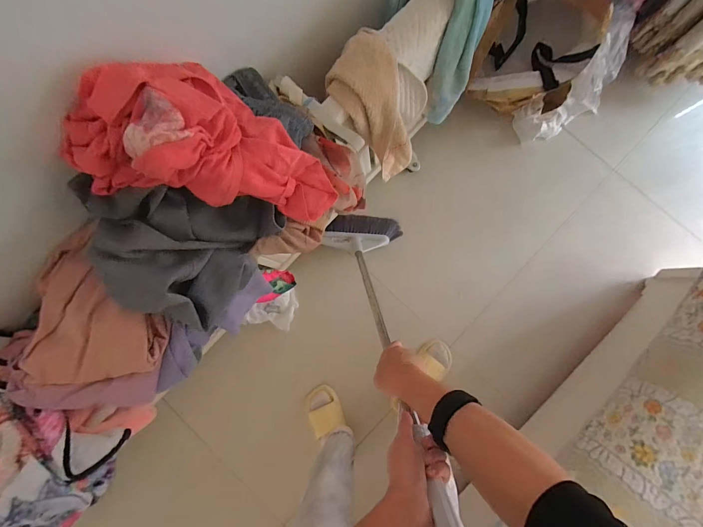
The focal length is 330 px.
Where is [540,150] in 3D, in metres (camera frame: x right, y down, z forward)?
(0.608, -0.361, 1.045)

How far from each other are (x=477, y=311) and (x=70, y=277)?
1015 millimetres

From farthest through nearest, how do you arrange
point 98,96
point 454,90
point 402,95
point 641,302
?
point 641,302 → point 454,90 → point 402,95 → point 98,96

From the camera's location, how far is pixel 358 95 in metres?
0.56

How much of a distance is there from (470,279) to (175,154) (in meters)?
0.92

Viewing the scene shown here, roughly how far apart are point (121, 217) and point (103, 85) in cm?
16.4

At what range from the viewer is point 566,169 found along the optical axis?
103.7 centimetres

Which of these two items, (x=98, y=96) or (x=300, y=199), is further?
(x=300, y=199)

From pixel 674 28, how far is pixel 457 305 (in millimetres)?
950

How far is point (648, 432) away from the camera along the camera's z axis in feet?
1.95

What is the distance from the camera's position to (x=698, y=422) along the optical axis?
1.882 feet

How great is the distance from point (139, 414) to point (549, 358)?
3.460 feet

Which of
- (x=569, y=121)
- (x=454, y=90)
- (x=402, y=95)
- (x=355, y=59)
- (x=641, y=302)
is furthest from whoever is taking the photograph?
(x=569, y=121)

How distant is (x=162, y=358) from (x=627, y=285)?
1.21 metres

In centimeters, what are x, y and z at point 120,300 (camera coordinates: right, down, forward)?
(-29.7, 4.8, 41.9)

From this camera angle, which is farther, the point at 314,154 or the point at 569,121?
the point at 569,121

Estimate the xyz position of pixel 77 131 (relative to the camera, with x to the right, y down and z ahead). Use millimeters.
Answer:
(-329, -158, 391)

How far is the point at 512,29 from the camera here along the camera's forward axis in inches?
31.94

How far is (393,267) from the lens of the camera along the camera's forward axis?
108.3cm

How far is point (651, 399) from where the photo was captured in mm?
620

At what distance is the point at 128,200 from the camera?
0.44 metres

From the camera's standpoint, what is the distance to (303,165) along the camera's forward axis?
0.50 metres
